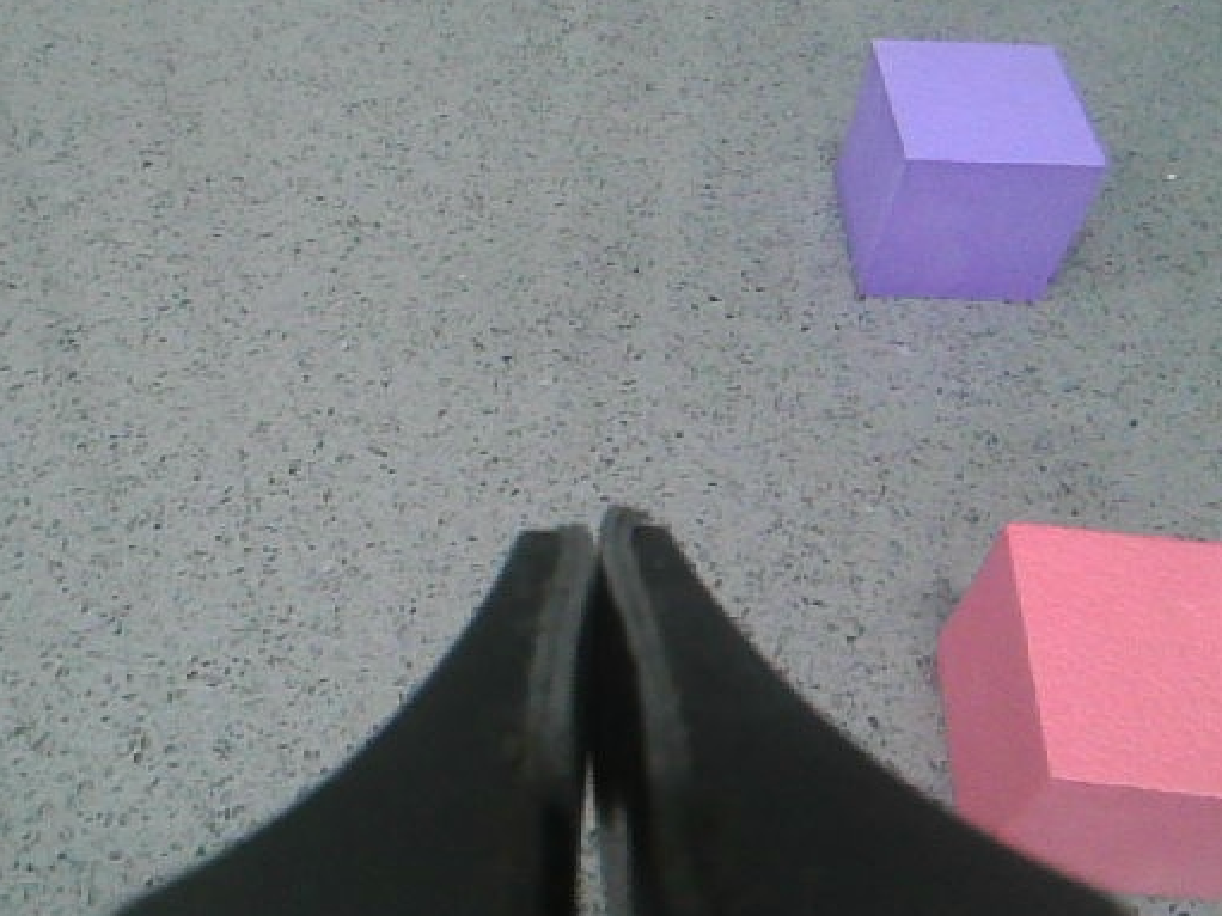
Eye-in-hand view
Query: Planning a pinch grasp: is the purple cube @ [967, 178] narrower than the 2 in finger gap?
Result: no
